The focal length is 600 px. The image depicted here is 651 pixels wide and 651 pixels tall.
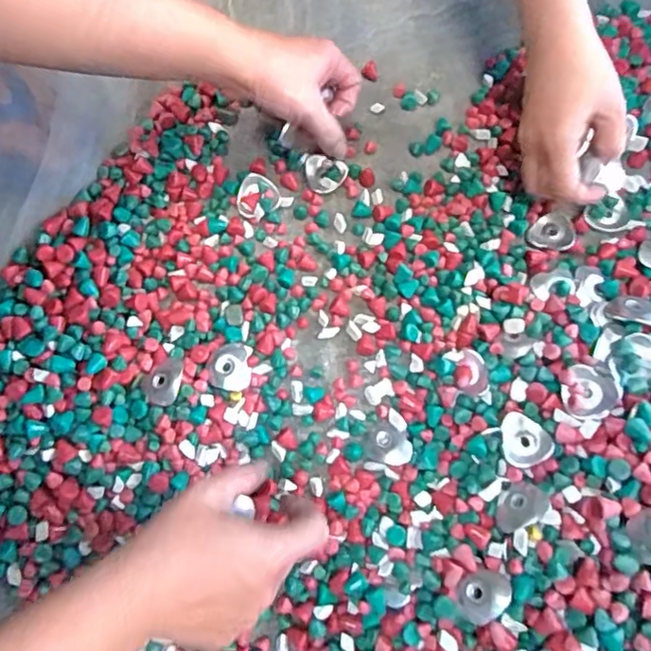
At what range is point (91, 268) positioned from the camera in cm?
45.6

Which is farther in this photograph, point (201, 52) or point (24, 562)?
point (24, 562)

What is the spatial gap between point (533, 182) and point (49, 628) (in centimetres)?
43.0

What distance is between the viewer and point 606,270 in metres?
0.491

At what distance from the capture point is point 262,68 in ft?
1.267

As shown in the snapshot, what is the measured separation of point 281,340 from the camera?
471 millimetres

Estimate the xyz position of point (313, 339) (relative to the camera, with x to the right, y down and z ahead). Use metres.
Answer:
(-0.010, 0.010, 0.477)

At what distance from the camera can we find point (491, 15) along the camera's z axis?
548mm

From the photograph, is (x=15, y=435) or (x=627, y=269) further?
(x=627, y=269)

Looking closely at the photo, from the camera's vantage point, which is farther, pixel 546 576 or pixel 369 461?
pixel 369 461

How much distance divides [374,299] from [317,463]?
0.133 metres

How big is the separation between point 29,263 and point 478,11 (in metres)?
0.462

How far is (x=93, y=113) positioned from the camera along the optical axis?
47.5cm

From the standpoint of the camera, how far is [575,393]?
0.430 m

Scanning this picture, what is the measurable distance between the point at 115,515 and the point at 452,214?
13.75 inches

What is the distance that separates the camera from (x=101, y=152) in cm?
47.8

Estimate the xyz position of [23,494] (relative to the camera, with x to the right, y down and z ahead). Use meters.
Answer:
(-0.214, 0.119, 0.422)

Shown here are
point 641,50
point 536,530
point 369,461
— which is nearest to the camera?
point 536,530

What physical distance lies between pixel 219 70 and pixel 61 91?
0.566 feet

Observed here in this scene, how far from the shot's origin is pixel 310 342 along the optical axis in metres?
0.476

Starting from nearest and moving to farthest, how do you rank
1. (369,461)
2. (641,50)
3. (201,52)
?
1. (201,52)
2. (369,461)
3. (641,50)

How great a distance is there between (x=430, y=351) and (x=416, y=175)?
0.153 m

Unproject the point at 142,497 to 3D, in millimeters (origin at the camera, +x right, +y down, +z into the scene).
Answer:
(-132, 122, 433)
